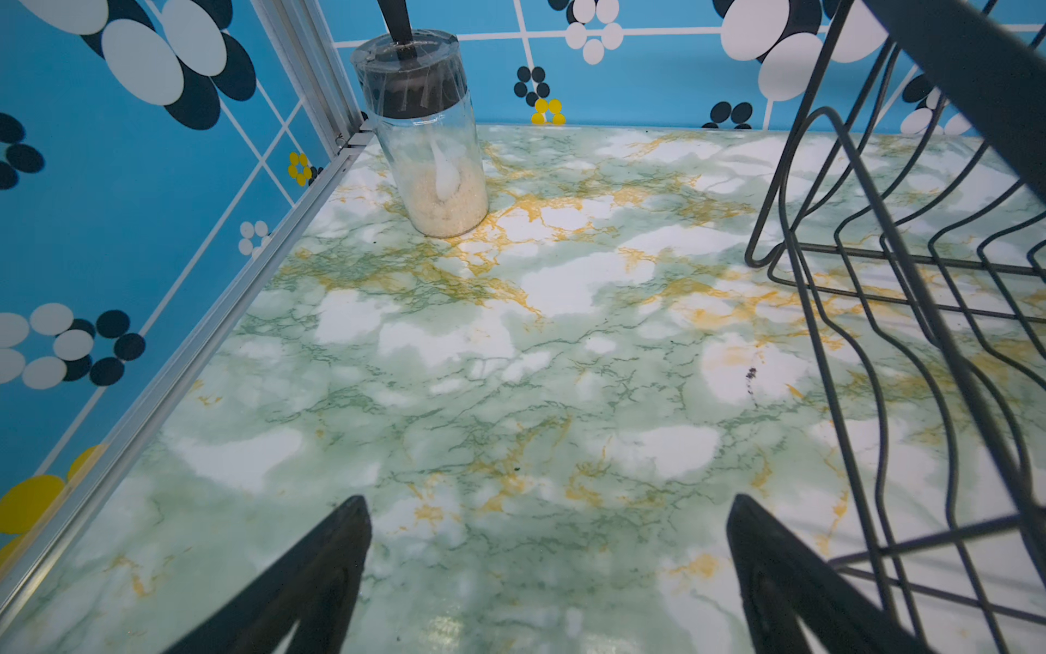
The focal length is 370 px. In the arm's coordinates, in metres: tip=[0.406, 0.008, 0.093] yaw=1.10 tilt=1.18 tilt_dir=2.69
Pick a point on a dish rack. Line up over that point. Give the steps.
Dish rack: at (953, 296)
Spot straight below the gripper: (548, 564)
Offset right in the image ~ 0.255 m
Offset up in the image ~ 0.127 m
Image right, in the arm's axes = (cos(yaw), sin(yaw)) = (cos(1.10), sin(1.10)) = (0.454, 0.891)
Image up, in the arm's axes = (-sin(yaw), cos(yaw)) = (-0.891, 0.454)
Move = offset right * image right + offset up * image up = 0.255 * (0.454, 0.891) + 0.127 * (-0.891, 0.454) = (0.003, 0.285) m
Target = tip + move = (0.406, 0.008) + (0.003, 0.285) = (0.409, 0.293) m
Length of the move = sqrt(0.003**2 + 0.285**2) = 0.285 m
Lined up before the move (within 0.02 m)? 0.285 >= 0.02, so no
